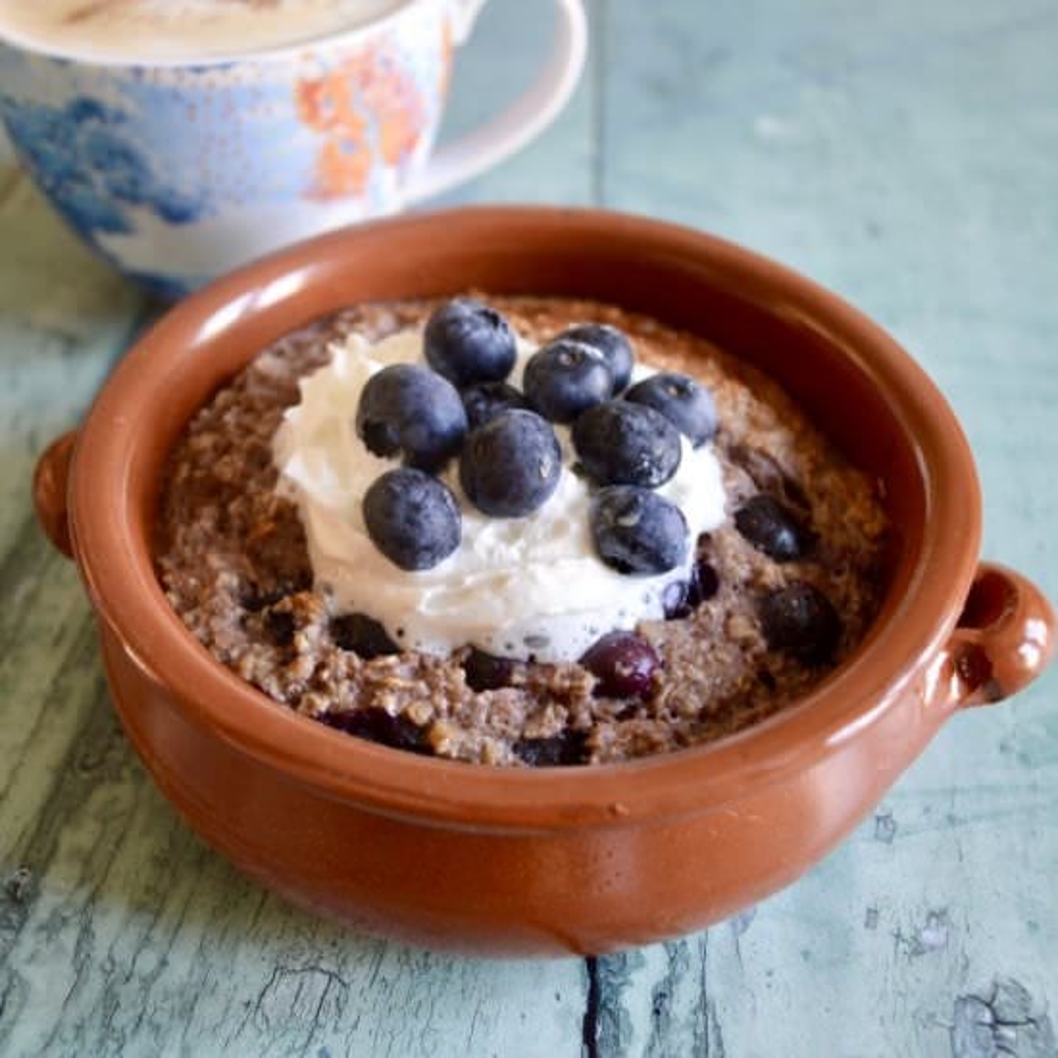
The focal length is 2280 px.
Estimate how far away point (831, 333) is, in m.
0.375
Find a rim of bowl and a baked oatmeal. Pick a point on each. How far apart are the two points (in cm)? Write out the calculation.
Rim of bowl: pixel (485, 783), depth ≈ 30.0 cm
Baked oatmeal: pixel (479, 493), depth ≈ 33.7 cm
Difference across the image ≈ 3.9 cm
Depth difference = 33.7 - 30.0 = 3.7 cm
Distance = √(difference across the image² + depth difference²) = √(3.9² + 3.7²) = 5.4 cm
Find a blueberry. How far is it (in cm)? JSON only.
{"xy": [412, 416], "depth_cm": 34.1}
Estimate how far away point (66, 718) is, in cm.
37.5
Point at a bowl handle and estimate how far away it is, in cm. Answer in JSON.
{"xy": [54, 491], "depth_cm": 36.3}
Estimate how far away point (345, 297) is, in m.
0.396
